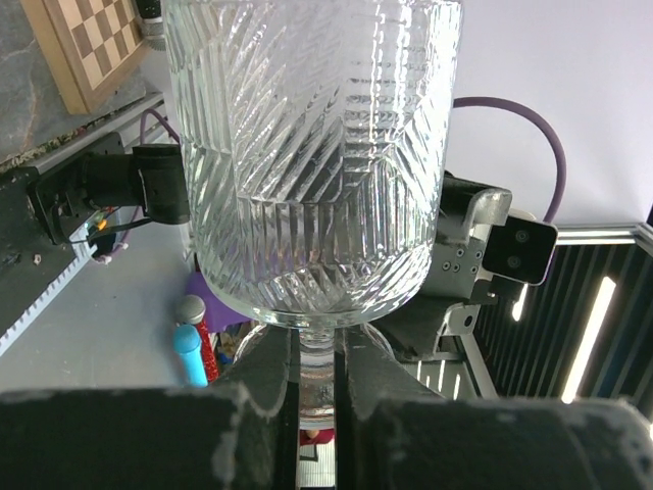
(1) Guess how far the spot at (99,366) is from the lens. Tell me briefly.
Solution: The camera sees the spot at (99,366) at a depth of 0.546 m.
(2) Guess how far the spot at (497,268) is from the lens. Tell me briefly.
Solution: The camera sees the spot at (497,268) at a depth of 0.305 m.
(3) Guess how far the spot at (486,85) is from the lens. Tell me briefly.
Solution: The camera sees the spot at (486,85) at a depth of 0.759 m.
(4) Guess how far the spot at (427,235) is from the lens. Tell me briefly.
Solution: The camera sees the spot at (427,235) at a depth of 0.107 m.
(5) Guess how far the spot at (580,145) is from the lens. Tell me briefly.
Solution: The camera sees the spot at (580,145) at a depth of 0.808 m.
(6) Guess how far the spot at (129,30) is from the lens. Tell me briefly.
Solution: The camera sees the spot at (129,30) at a depth of 0.593 m.
